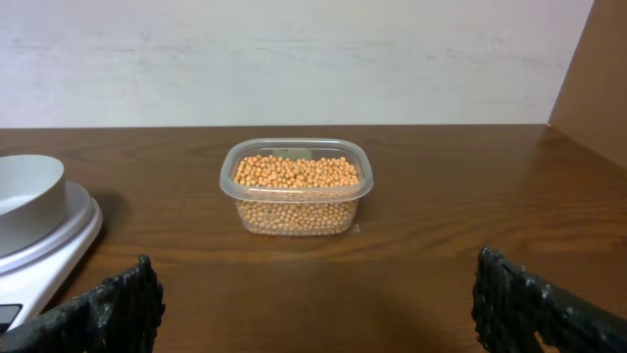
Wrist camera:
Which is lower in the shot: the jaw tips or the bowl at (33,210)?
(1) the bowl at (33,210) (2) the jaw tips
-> 2
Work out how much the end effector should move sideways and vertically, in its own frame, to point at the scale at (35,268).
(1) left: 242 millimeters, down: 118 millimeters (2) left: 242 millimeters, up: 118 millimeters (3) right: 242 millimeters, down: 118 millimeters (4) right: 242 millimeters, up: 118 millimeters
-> 1
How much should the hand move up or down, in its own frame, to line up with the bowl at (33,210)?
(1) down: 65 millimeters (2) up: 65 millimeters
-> 1
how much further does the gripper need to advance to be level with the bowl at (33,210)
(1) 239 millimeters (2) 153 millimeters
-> 2
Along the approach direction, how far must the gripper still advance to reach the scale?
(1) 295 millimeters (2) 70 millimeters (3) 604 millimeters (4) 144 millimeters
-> 4
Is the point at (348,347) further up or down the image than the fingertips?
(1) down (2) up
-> 1
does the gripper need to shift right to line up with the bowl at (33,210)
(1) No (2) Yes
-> 1
